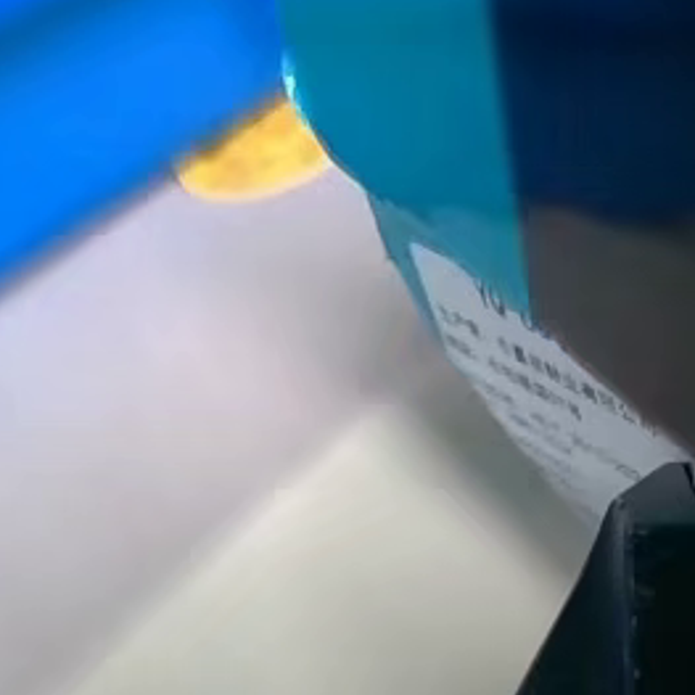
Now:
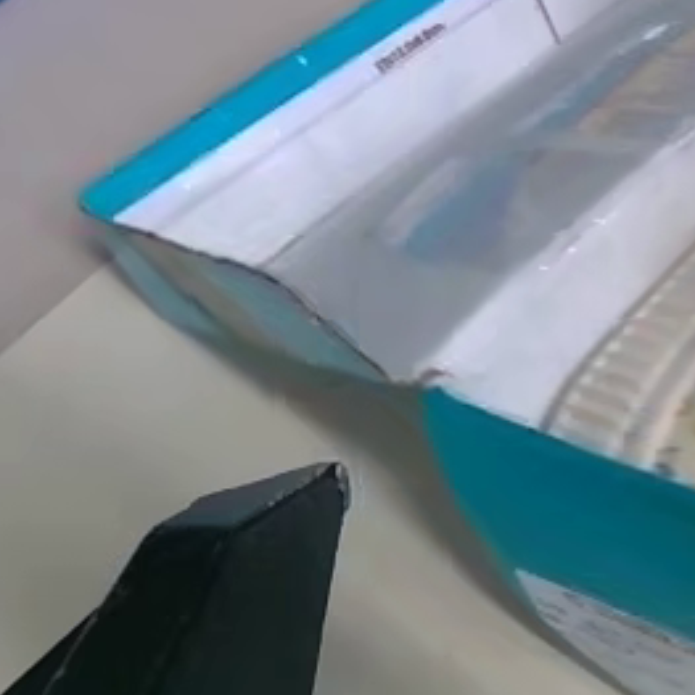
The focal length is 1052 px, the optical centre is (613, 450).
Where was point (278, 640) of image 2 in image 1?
on the gripper
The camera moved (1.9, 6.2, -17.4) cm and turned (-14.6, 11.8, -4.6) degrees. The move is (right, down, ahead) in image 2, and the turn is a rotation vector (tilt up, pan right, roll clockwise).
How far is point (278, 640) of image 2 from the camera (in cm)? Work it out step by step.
Match in image 1: it moves with the camera, so can't triangulate
Depth ≈ 8.3 cm
